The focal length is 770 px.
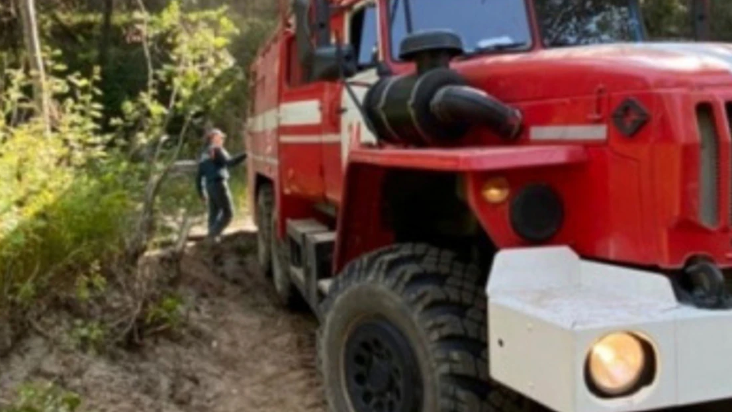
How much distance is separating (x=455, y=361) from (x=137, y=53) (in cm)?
1763

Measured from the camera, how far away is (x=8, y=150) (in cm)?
543

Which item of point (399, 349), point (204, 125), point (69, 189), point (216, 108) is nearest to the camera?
point (399, 349)

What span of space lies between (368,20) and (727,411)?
2.89 meters

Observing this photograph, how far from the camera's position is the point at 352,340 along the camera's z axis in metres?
3.65

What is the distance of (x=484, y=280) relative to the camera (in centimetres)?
330

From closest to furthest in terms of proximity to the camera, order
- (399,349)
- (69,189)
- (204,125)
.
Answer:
(399,349) < (69,189) < (204,125)

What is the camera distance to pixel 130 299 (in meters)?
5.07

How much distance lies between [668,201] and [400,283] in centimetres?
114

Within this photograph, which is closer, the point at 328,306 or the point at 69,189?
the point at 328,306

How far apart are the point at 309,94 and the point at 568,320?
3.65 meters

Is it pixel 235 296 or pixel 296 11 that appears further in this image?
pixel 235 296

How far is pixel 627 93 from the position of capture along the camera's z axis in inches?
112

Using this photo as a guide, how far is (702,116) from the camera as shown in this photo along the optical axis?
2728 millimetres

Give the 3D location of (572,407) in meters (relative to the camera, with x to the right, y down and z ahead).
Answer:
(0.63, 0.61, 2.35)

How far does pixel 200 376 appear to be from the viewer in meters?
4.87

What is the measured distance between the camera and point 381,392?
3.47m

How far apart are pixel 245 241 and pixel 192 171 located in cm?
432

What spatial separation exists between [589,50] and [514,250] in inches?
44.4

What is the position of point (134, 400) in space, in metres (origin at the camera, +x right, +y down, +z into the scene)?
(-1.24, 1.04, 4.27)

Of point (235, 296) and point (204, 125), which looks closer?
point (235, 296)

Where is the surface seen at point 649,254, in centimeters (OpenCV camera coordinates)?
(104, 18, 280)

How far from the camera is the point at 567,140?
10.2ft
